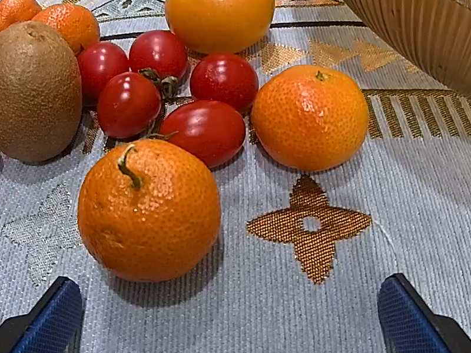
Suppose a hand passes sideways just in front of the lens, blocking the stemmed mandarin @ column 148, row 209 earlier than the large orange @ column 219, row 4. From which side, right or left, did it enter?
A) left
B) right
A

If this picture were projected onto a translucent screen, which side would the stemmed mandarin @ column 148, row 209 be on for someone watching from behind it: left or right?
A) right
B) left
A

If the gripper always grabs whichever remaining object is closest to the camera, would it grab the large orange @ column 219, row 4 later than the stemmed mandarin @ column 148, row 209?
A) no
B) yes
B

Which direction should the large orange @ column 219, row 4 be pushed, away from the camera or toward the camera, so it ends up the same distance from the lens as the stemmed mandarin @ column 148, row 209?
A) toward the camera
B) away from the camera
A

Reading the picture as a north-up map, is the stemmed mandarin @ column 148, row 209 further south than the large orange @ column 219, row 4?
A) yes
B) no
A

